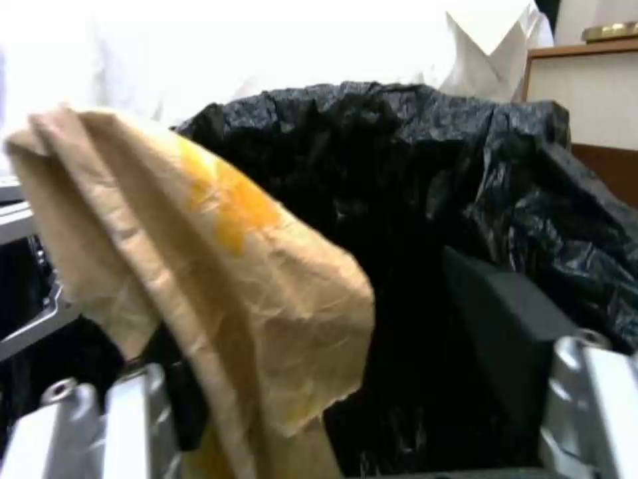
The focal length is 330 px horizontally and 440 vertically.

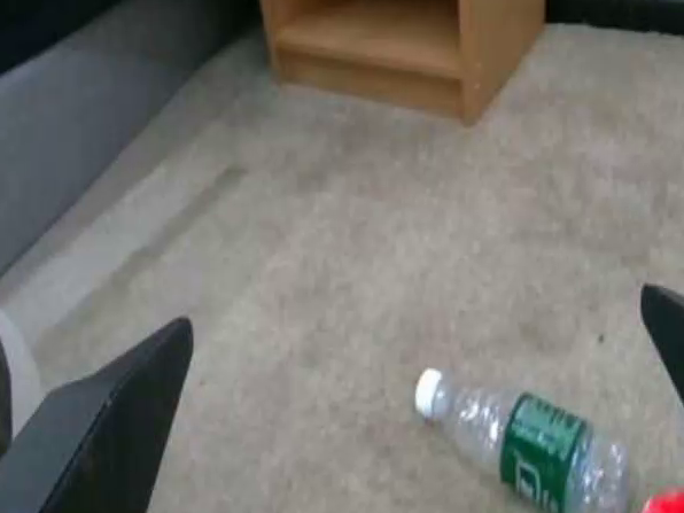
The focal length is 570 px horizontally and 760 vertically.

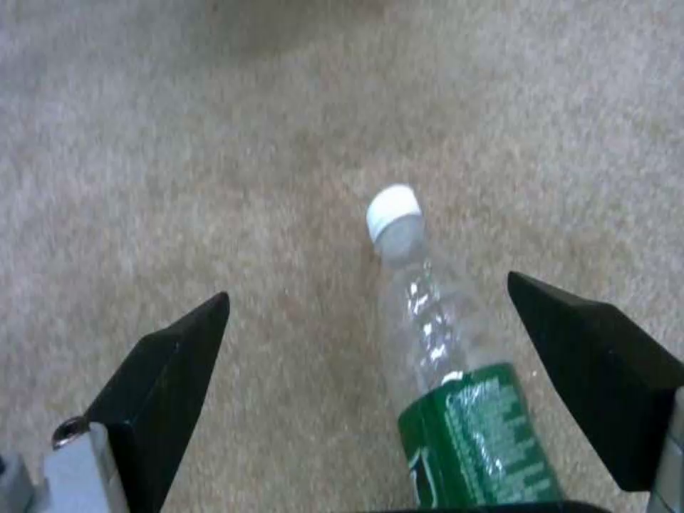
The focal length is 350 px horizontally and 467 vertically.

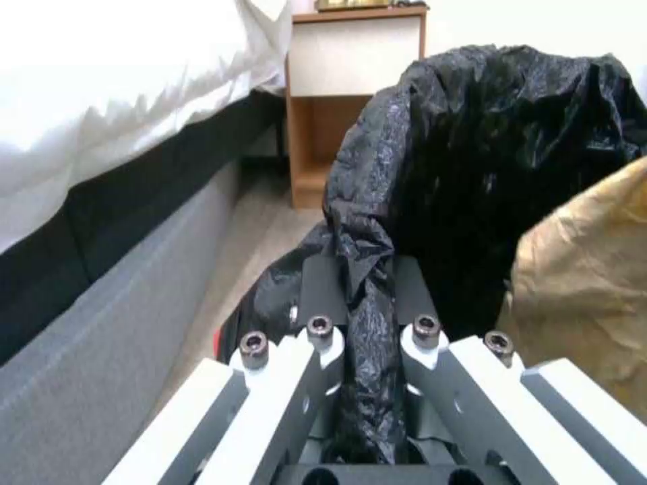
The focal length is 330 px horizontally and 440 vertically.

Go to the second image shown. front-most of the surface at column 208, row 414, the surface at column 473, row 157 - The surface at column 208, row 414
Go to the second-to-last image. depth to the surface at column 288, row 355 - 0.203 m
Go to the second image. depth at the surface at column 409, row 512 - 0.467 m
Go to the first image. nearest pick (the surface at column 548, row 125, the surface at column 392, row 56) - The surface at column 548, row 125
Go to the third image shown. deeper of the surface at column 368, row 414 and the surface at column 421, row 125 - The surface at column 421, row 125
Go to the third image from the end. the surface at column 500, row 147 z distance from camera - 0.784 m
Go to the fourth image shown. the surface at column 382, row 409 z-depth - 0.084 m
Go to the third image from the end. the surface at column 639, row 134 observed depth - 0.743 m
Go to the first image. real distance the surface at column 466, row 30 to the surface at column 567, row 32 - 0.602 m
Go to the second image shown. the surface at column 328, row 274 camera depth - 0.679 m
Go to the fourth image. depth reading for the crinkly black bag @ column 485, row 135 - 0.164 m
